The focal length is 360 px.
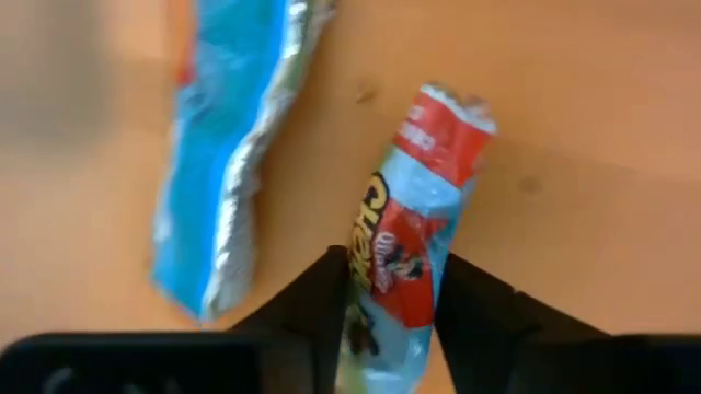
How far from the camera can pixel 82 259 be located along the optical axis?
0.165 m

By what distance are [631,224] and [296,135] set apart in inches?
4.14

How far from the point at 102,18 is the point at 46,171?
74mm

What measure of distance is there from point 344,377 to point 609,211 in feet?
0.297

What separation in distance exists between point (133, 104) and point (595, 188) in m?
0.156

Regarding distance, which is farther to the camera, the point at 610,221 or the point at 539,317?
the point at 610,221

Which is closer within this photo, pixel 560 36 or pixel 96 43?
pixel 560 36

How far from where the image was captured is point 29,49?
13.0 centimetres

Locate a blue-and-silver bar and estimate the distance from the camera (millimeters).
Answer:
(223, 142), 97 millimeters

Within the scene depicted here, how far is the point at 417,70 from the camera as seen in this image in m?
0.101

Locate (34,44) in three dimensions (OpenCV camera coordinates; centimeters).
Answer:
(-11.6, -5.7, 12.9)

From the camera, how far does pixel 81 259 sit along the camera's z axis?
165 millimetres

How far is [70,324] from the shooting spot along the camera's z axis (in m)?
0.185

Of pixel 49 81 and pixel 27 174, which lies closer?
pixel 49 81

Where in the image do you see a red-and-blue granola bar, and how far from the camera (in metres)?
(422, 208), 0.081 metres

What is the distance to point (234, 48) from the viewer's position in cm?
9.3

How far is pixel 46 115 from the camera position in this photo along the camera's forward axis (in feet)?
0.455

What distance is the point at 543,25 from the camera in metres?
0.090

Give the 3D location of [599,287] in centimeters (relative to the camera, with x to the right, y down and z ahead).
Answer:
(7.9, 2.8, 11.1)
